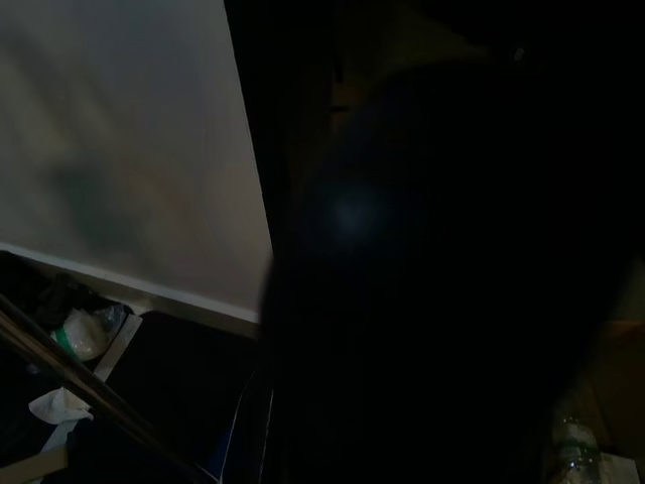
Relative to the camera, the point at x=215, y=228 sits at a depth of 524 millimetres.
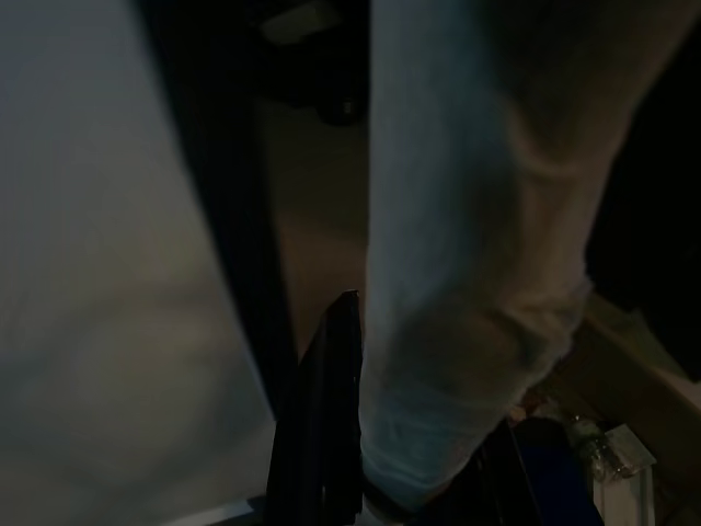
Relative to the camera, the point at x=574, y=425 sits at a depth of 806 millimetres.
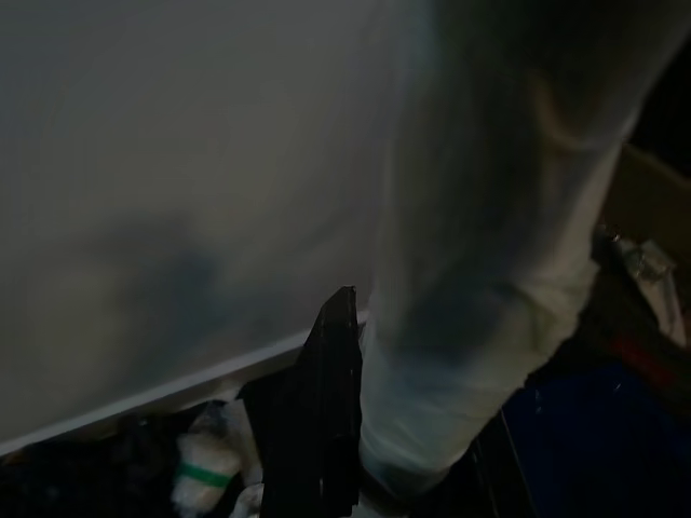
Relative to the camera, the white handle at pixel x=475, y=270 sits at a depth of 52 millimetres.
